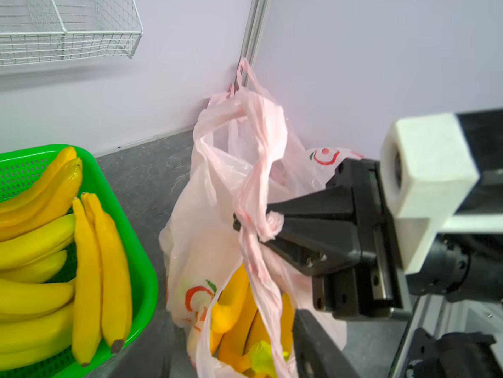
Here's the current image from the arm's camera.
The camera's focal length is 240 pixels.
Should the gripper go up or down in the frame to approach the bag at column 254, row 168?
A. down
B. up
B. up
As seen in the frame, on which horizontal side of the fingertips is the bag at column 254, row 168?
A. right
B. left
A. right
